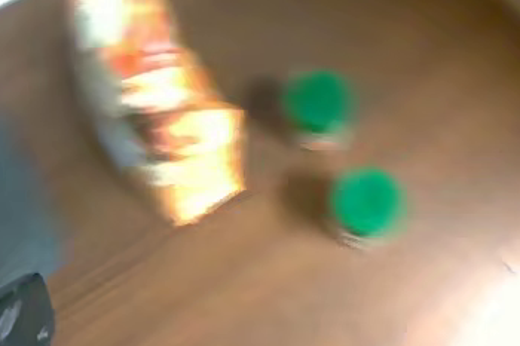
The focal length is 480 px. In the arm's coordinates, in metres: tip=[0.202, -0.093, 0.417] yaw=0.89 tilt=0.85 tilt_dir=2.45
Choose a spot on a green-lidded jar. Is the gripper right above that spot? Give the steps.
Green-lidded jar: at (366, 201)
Going straight down, the gripper lands at: (305, 330)
Offset right in the picture ≈ 0.056 m
Offset up in the picture ≈ 0.114 m
Picture right, in the arm's axes = (cos(yaw), sin(yaw)) = (cos(0.89), sin(0.89)) = (0.629, 0.777)
Picture up, in the arm's axes = (-sin(yaw), cos(yaw)) = (-0.777, 0.629)
Move = offset right × picture right + offset up × picture up = 0.056 × (0.629, 0.777) + 0.114 × (-0.777, 0.629) = (-0.053, 0.115) m
Goal = tip + move = (0.202, -0.093) + (-0.053, 0.115) = (0.149, 0.022) m
Distance to move = √((-0.053)² + 0.115²) = 0.127 m
Lined up (within 0.02 m)? 0.127 ≥ 0.02, so no
